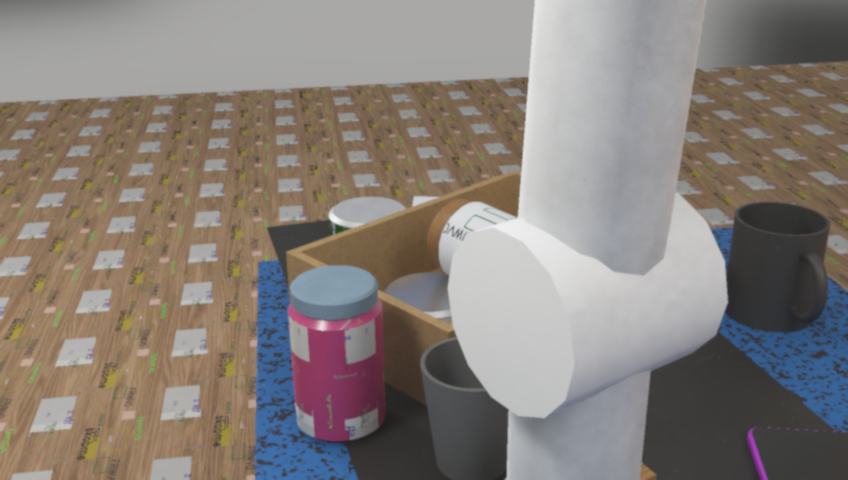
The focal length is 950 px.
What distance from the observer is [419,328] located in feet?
2.349

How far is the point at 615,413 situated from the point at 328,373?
0.808 feet

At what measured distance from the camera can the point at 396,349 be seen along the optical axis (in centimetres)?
74.6

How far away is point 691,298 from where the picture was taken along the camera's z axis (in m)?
0.466

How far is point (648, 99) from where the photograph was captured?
40.7cm

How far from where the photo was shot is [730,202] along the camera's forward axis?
365.4 centimetres

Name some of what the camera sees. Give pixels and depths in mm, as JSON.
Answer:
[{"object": "cup", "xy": [463, 416], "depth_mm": 620}]

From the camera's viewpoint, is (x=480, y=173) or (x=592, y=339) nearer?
(x=592, y=339)

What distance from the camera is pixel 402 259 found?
918 millimetres

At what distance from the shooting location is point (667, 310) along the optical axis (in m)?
0.458

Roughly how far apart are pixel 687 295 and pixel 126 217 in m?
3.357

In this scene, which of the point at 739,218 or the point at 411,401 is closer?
the point at 411,401

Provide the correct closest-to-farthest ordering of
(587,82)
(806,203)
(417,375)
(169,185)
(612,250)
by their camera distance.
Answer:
(587,82)
(612,250)
(417,375)
(806,203)
(169,185)

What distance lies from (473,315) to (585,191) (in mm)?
98

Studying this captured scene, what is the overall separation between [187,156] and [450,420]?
12.437 ft

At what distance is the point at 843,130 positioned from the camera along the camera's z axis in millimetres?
4482

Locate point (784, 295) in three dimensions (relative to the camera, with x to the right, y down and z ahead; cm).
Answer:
(31.3, 4.8, 82.3)

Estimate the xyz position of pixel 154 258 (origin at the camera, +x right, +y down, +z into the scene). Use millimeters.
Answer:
(-919, 63, 3236)
